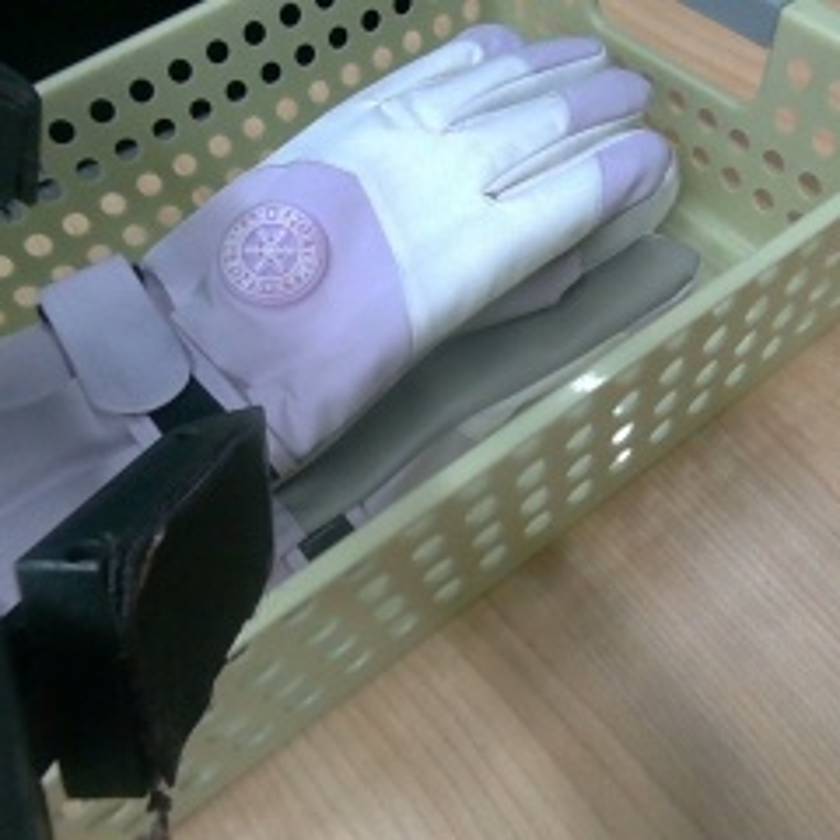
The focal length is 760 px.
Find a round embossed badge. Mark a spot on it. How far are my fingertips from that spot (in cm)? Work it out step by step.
Where the fingertips would meet: pixel (548, 463), depth ≈ 11.2 cm
Round embossed badge: pixel (274, 250), depth ≈ 21.0 cm
Forward = object depth - fingertip depth = 21.0 - 11.2 = 9.8 cm
Right of the fingertips ≈ -6.8 cm
Down from the fingertips ≈ -5.3 cm
Straight-line distance = √(forward² + right² + down²) = √(9.8² + (-6.8)² + (-5.3)²) = 13.1 cm
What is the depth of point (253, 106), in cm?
28.9
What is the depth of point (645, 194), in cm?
22.4
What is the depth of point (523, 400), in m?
0.233
